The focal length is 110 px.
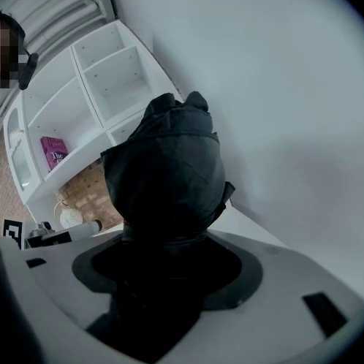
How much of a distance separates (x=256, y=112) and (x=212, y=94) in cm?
22.9

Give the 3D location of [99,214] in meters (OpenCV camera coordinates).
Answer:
(-0.608, 0.256, 0.675)

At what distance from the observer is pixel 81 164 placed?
449mm

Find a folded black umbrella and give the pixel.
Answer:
[165, 172]

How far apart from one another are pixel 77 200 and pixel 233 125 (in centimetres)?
109.7

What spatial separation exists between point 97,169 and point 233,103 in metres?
0.840

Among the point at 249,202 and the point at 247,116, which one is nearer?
the point at 247,116

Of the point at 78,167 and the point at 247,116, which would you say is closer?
the point at 247,116

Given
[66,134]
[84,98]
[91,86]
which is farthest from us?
[66,134]

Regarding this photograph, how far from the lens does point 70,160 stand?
1.066 feet

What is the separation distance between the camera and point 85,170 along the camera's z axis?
0.591m

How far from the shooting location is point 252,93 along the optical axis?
25.6 cm

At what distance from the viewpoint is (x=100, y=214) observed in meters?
0.677

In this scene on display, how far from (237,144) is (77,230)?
0.591 metres

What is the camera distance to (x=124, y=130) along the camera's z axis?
368mm

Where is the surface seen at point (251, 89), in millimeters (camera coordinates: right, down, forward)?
(220, -271, 249)

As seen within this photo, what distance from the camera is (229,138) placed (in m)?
0.488

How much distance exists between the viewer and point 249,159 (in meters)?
0.434
